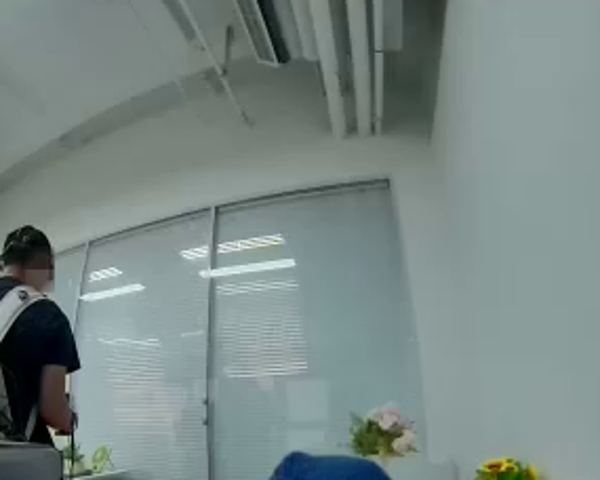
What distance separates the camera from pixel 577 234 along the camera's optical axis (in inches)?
23.88

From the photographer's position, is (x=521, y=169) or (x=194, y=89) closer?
(x=521, y=169)

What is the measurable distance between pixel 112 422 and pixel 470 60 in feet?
8.278

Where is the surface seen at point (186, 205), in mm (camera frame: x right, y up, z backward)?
(-740, 247, -2105)

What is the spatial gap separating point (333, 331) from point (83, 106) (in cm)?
260.0

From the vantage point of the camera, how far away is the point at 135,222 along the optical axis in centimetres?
216.2

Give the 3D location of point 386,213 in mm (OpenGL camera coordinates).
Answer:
(475, 157, -1776)

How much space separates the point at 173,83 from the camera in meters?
2.495

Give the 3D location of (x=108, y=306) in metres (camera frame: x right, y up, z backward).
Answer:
(-1.262, -0.370, -1.903)

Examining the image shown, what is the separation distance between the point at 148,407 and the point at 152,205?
1.350 metres

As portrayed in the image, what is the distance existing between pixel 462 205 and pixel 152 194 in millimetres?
1972

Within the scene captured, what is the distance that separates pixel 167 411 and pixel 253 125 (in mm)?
1955

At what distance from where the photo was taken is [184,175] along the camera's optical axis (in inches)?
88.65

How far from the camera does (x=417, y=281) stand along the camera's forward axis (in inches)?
59.26

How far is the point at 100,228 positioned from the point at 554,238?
8.652 feet

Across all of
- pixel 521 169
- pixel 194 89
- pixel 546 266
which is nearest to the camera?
pixel 546 266

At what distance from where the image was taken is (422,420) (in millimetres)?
1193

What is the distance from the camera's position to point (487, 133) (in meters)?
1.106

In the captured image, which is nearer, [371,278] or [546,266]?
[546,266]

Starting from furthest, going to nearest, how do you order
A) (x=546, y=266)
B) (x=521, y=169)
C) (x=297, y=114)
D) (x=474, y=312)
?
(x=297, y=114) → (x=474, y=312) → (x=521, y=169) → (x=546, y=266)

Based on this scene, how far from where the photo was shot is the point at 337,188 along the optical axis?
1924 mm

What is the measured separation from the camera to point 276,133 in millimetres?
2238

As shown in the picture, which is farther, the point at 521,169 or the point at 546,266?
the point at 521,169
